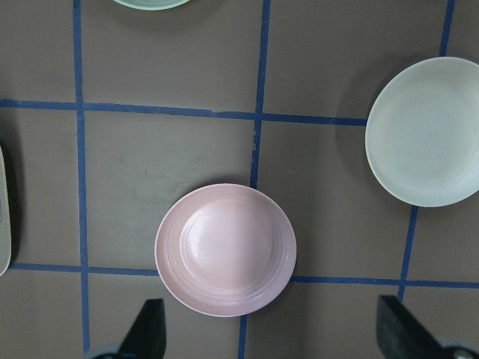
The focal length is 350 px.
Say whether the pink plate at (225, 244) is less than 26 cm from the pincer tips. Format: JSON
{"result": false}
